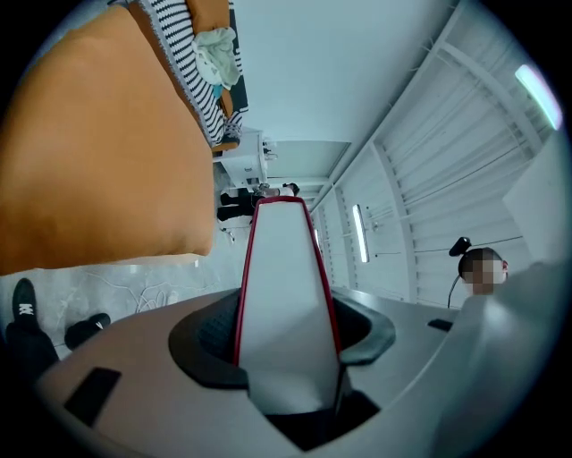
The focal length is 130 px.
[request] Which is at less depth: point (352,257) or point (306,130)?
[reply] point (306,130)
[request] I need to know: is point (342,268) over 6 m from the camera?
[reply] no
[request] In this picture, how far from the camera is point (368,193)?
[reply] 2.44 m
